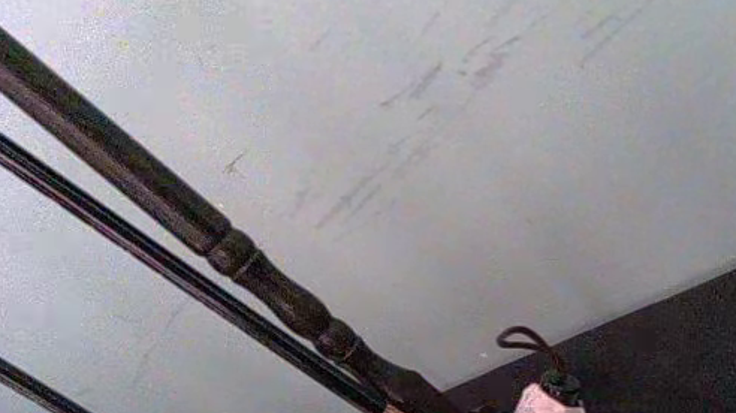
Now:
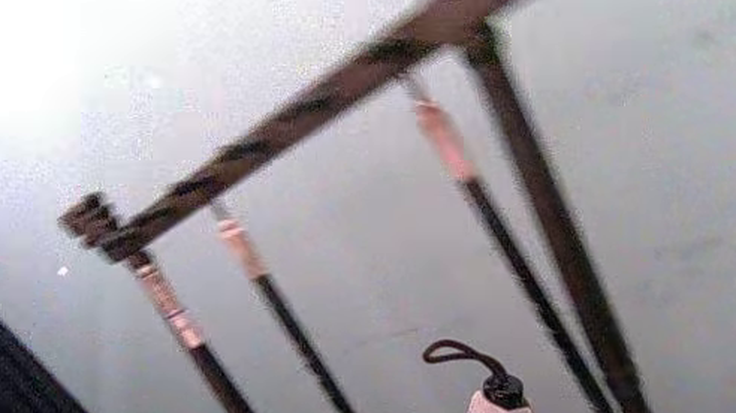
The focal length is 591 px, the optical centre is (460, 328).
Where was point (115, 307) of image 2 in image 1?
out of view
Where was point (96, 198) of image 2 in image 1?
out of view
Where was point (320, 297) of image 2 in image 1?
[112, 277]
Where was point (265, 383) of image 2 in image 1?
[121, 386]
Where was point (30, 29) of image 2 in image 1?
out of view
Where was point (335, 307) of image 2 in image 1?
[131, 283]
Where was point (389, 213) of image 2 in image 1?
hidden
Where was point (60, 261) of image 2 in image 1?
out of view
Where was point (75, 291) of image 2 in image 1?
out of view
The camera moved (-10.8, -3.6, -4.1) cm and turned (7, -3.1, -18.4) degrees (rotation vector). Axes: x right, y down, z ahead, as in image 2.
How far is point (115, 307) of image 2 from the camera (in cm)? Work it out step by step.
Match in image 1: out of view, so can't triangulate
Depth ≈ 69.8 cm
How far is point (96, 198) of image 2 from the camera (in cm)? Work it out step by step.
Match in image 1: out of view, so can't triangulate
Depth ≈ 32.6 cm
